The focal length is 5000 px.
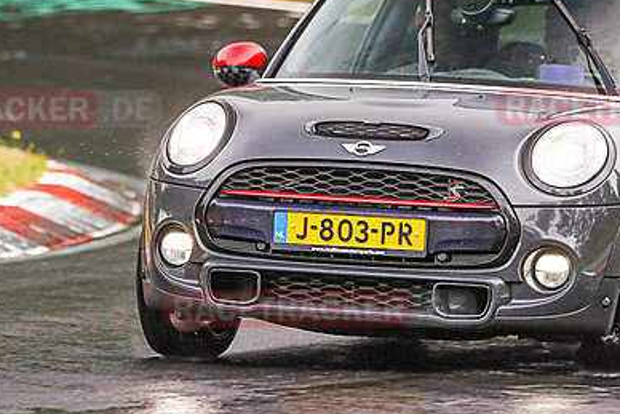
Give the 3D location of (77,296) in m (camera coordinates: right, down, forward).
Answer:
(-0.91, 0.35, 19.66)

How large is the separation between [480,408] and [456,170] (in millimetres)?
1207

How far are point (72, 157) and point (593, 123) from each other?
11.9 meters

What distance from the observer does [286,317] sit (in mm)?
15998

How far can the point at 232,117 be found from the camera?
16.6m

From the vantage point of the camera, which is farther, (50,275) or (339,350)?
(50,275)

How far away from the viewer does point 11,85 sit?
110 feet

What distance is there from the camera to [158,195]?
54.6 ft

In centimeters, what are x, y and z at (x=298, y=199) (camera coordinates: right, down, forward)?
(-4, -3, 1603)

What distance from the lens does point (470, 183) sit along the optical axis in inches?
619

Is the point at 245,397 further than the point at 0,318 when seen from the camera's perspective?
No

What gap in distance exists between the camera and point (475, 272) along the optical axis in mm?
15729

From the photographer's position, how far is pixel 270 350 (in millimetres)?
17398

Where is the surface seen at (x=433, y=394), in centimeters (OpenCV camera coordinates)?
(38, 57, 1528)

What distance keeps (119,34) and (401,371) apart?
76.8 feet

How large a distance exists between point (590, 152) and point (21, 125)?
1478 centimetres

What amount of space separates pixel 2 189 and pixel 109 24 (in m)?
16.7

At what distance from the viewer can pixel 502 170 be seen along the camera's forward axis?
1576cm

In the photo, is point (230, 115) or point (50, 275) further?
point (50, 275)

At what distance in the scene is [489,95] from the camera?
16.9 meters

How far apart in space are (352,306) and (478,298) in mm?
400
